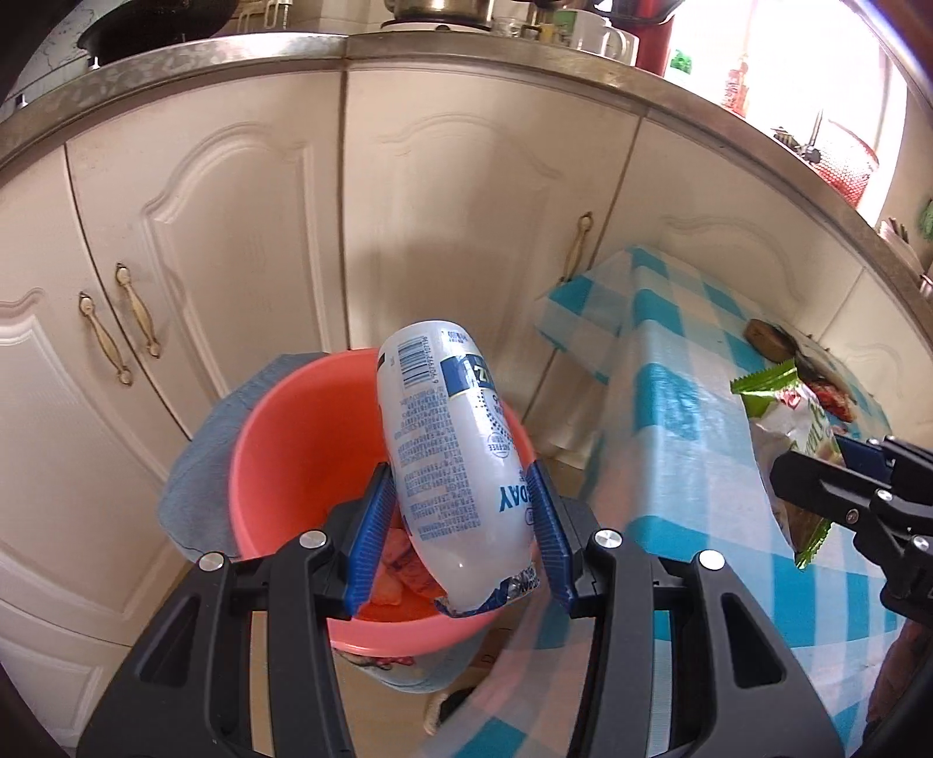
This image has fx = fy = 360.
**For this image, determine the depth of the white bottle.
Options: 0.095 m | 0.195 m**
0.095 m

**0.016 m of clearance, enough for the white bottle?
Options: No | Yes**
No

